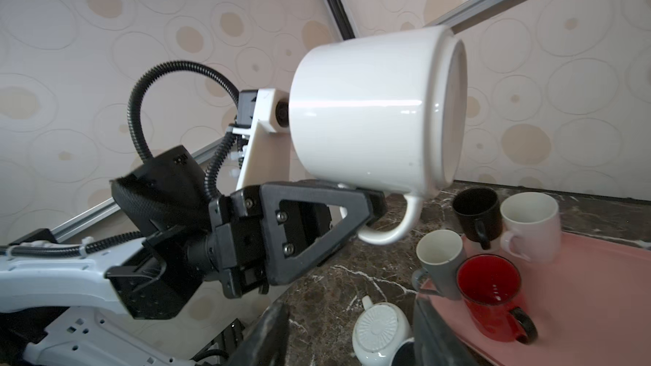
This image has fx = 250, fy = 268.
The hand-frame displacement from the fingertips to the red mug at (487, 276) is 226 millimeters to the right, 234 millimeters down and 231 millimeters forward.
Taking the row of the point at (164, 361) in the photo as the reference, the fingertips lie above it.
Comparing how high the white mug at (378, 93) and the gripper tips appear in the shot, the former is higher.
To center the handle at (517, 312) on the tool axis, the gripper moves 216 millimeters to the right and 205 millimeters down.
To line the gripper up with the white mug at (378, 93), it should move 12 millimeters to the right and 68 millimeters up.
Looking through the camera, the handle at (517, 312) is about 318 millimeters away.
